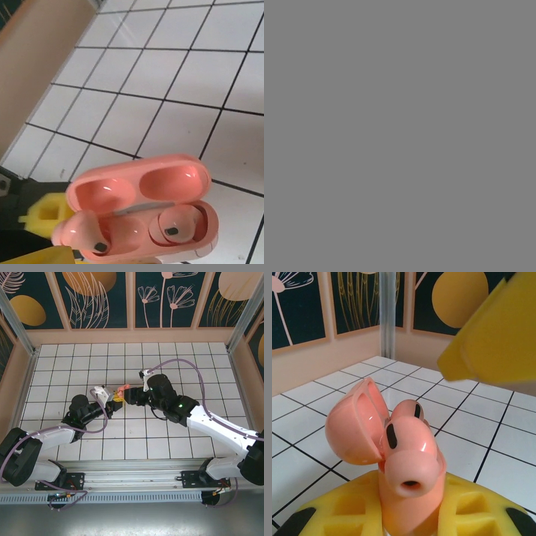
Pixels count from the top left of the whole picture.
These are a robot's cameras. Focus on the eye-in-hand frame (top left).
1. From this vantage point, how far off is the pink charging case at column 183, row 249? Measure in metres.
0.118
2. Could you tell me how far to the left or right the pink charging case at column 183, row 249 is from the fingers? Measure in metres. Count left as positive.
-0.006
